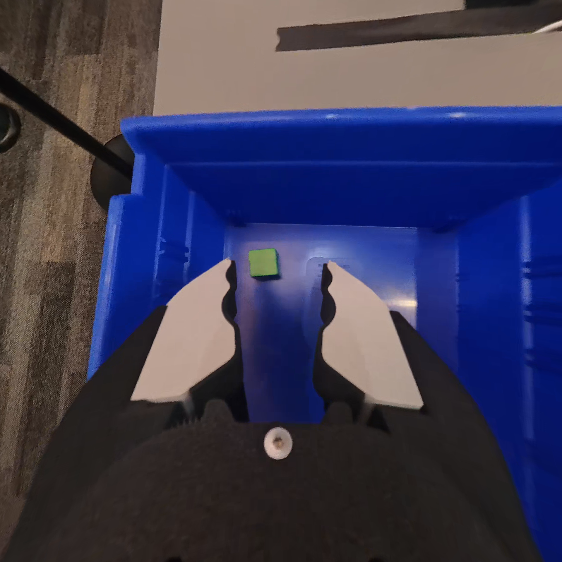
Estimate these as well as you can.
Distance, point (337, 317) to point (118, 186)? Use cm. Tell me briefly.
Estimated: 119.3 cm.
Could you check which is nearer to the camera, point (102, 220) or point (203, 347)? Tell me briefly.
I'd say point (203, 347).
Tell me whether point (230, 275) is closer to the camera than point (118, 186). Write 1 for yes and 0 for no.
1
Which lies at a shorter distance from the camera: point (489, 140) or point (327, 382)? Tell me briefly.
Closer: point (327, 382)
